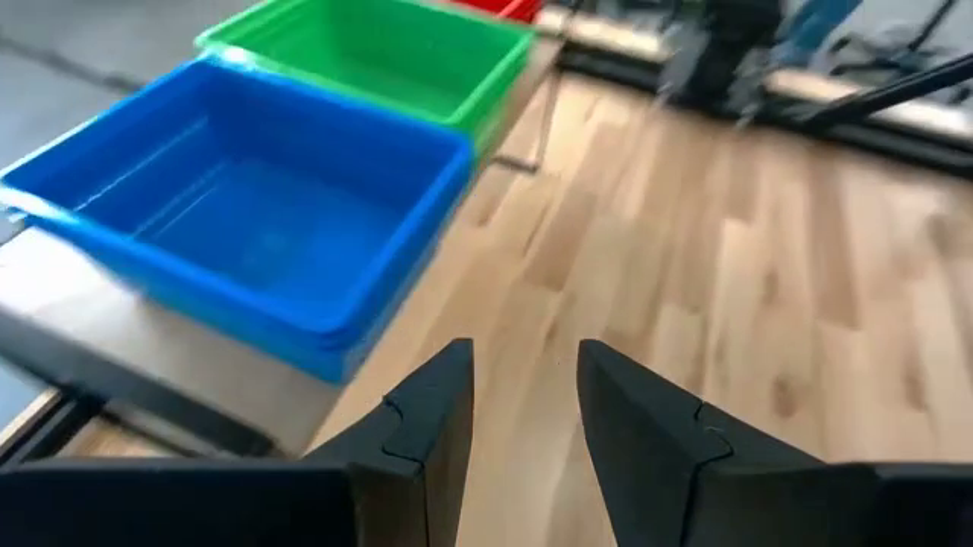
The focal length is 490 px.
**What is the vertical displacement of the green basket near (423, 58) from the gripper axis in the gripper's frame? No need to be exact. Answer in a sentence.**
To bring the jaws onto the green basket vertically in the wrist view, the gripper should travel 0.08 metres up.

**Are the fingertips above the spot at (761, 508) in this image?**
Yes.

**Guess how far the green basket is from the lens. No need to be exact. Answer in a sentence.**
Judging by eye, the green basket is 0.34 metres from the camera.

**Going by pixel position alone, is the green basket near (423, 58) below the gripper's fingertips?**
No.

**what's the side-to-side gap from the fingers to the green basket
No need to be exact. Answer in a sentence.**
The horizontal offset in the image from the tool tip to the green basket is 0.06 metres left.

